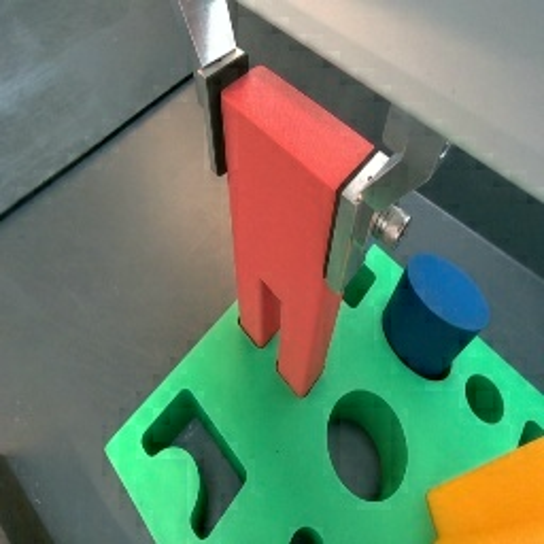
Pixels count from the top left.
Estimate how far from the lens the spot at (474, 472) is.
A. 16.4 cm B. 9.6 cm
A
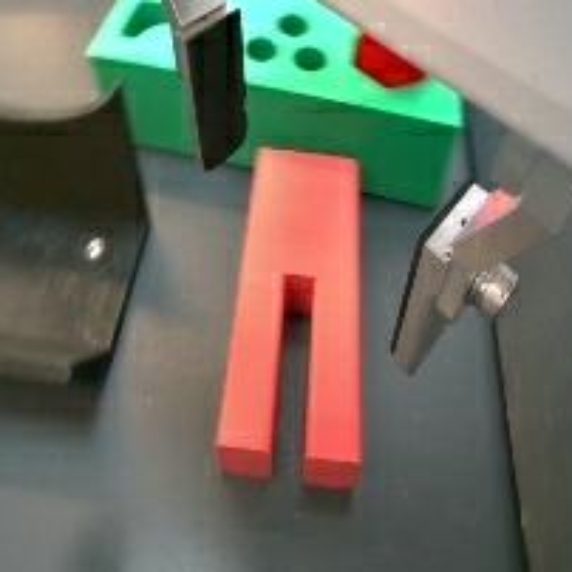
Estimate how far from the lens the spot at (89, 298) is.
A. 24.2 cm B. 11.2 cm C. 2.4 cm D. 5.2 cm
A
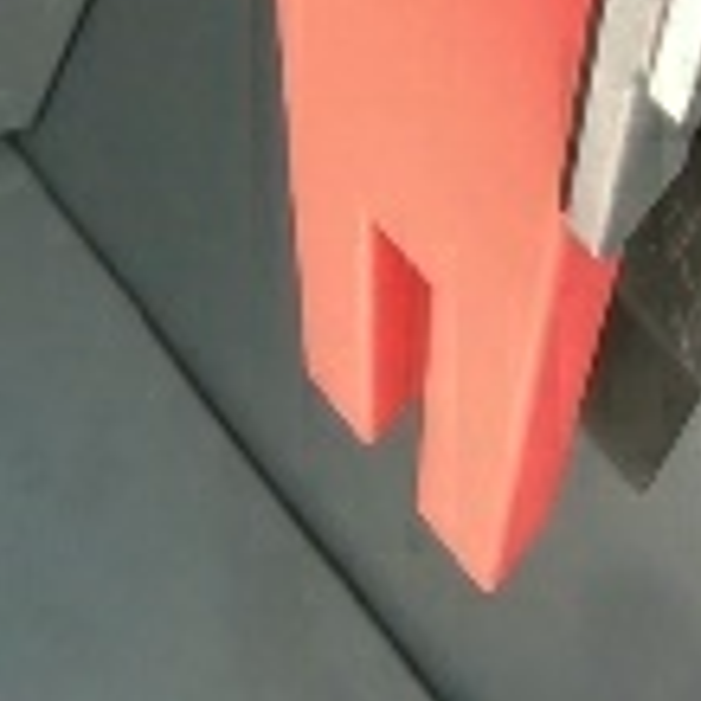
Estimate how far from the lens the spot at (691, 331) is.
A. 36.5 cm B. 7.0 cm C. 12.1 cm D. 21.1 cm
A
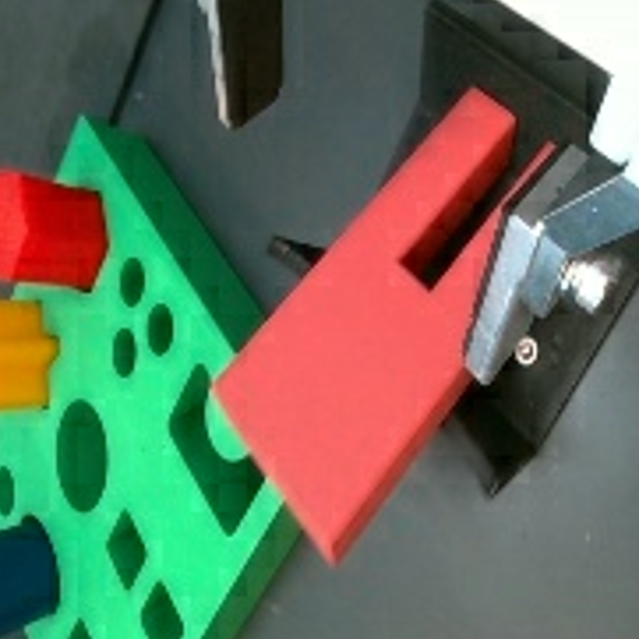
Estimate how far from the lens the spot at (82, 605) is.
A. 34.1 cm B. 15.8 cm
A
